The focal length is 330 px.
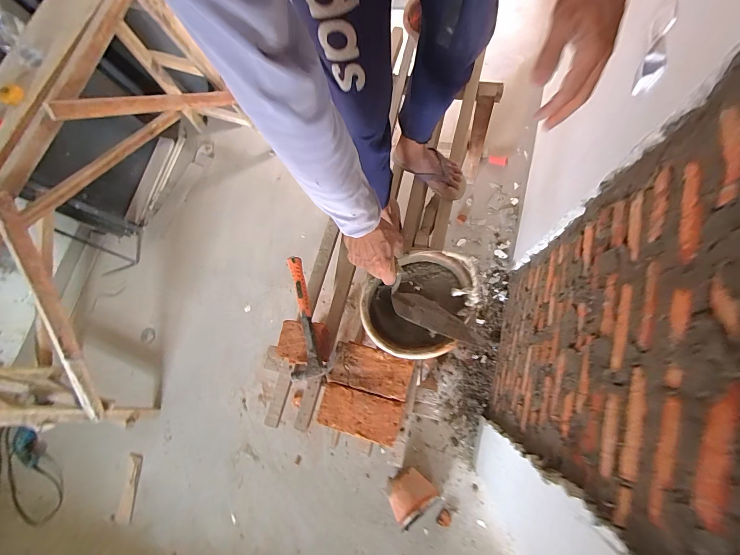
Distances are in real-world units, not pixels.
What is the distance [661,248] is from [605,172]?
1.072 ft

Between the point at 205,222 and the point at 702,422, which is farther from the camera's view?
the point at 205,222

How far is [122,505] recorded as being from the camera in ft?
4.98

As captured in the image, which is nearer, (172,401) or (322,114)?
(322,114)

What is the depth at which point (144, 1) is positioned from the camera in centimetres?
122.7

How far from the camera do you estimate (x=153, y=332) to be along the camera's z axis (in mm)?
1768

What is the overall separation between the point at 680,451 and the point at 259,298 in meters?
1.70

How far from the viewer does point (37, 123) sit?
103.3 centimetres

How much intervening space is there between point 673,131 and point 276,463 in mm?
1806

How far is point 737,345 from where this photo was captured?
1.362 ft

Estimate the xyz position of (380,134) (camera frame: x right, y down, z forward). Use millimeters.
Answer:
(20, -270, 631)

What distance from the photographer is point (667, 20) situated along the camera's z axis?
0.68 m

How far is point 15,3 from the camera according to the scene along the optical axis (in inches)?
54.39

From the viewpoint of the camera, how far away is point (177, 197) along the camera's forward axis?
1.95m

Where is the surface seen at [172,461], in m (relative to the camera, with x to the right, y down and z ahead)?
(-0.933, 0.870, 1.578)

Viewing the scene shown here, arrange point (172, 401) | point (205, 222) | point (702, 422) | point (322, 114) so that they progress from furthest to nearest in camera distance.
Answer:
point (205, 222) > point (172, 401) > point (702, 422) > point (322, 114)

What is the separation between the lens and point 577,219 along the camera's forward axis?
99.6 cm

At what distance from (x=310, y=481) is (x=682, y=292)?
1593mm

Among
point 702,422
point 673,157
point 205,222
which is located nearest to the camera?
point 702,422

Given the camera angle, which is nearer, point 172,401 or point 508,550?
point 508,550

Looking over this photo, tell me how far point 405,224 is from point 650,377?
63.5cm

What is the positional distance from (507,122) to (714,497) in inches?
79.05

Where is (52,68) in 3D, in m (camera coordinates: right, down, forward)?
(-1.020, -0.671, 1.071)
